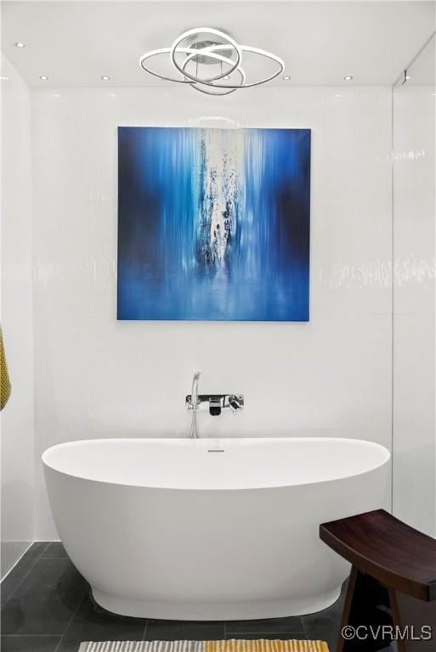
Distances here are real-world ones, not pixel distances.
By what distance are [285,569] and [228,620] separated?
372 millimetres

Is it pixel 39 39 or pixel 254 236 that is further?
pixel 254 236

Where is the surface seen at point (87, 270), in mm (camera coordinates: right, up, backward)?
(-765, 328, -3053)

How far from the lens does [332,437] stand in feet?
9.93

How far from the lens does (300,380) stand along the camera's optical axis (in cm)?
307

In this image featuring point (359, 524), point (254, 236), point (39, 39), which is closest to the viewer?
point (359, 524)

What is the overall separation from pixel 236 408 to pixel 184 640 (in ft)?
3.86

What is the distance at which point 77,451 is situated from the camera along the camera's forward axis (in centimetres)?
277

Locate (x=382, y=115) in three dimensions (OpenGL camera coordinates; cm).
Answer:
(96, 124, -305)

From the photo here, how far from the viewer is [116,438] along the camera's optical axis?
3053 millimetres

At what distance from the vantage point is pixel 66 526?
2.30m

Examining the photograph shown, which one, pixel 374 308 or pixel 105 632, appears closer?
pixel 105 632

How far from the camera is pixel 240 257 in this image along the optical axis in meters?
3.04

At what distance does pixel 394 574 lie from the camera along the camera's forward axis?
1.75 m

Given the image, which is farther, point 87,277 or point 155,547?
point 87,277

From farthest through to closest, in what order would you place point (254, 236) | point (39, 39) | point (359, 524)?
point (254, 236)
point (39, 39)
point (359, 524)

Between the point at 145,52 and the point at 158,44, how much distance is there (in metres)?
0.10

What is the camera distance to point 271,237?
3035mm

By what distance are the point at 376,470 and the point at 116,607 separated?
4.35ft

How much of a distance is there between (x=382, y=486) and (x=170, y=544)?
99 centimetres

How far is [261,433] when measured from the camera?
307 centimetres

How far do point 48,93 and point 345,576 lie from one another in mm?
3024

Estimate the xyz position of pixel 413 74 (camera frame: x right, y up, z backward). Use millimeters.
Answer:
(1035, 1334, -2746)
